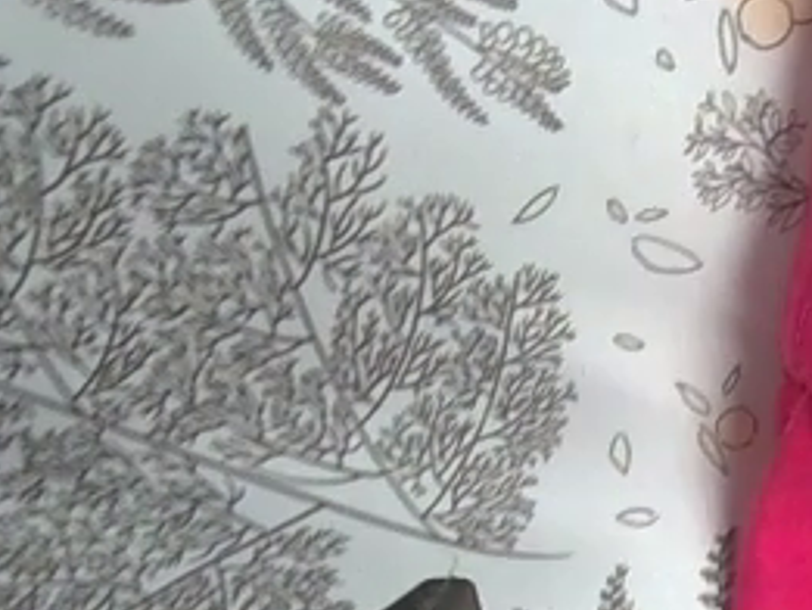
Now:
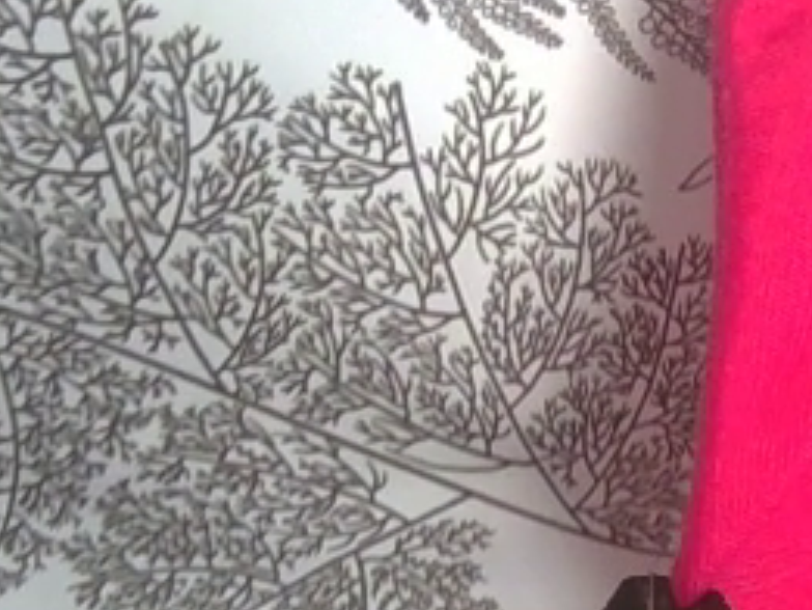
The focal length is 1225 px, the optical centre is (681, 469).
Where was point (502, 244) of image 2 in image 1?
[348, 274]
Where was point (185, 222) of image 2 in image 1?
[39, 257]
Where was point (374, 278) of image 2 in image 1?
[227, 307]
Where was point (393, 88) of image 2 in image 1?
[240, 131]
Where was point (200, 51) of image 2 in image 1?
[52, 97]
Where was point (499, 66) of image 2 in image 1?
[341, 111]
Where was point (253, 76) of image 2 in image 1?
[104, 120]
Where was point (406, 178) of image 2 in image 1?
[254, 214]
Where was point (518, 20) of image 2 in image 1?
[357, 69]
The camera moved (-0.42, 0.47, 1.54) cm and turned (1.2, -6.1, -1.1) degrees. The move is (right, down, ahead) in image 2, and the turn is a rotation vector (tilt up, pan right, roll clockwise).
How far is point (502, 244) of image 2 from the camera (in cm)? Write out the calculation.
In image 1: (348, 274)
Lens distortion: small
Without the rotation = (348, 274) rotated by (-1.2, 6.1, 1.1) degrees = (489, 299)
Shift in y = 299 - 244 = 55 px
Pixels from centre = 299 - 469 = -170 px
Depth = (focal length · move down - pixels from centre · move ahead) / shift = (1225 · 0.47 - (-170) · 1.54) / 55 = (575.75 - (-261.8)) / 55 = 837.55 / 55 = 15.2 cm
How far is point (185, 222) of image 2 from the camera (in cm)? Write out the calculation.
In image 1: (39, 257)
Lens distortion: small
Without the rotation = (39, 257) rotated by (-1.2, 6.1, 1.1) degrees = (202, 282)
Shift in y = 282 - 222 = 60 px
Pixels from centre = 282 - 469 = -187 px
Depth = (focal length · move down - pixels from centre · move ahead) / shift = (1225 · 0.47 - (-187) · 1.54) / 60 = (575.75 - (-287.98)) / 60 = 863.73 / 60 = 14.4 cm
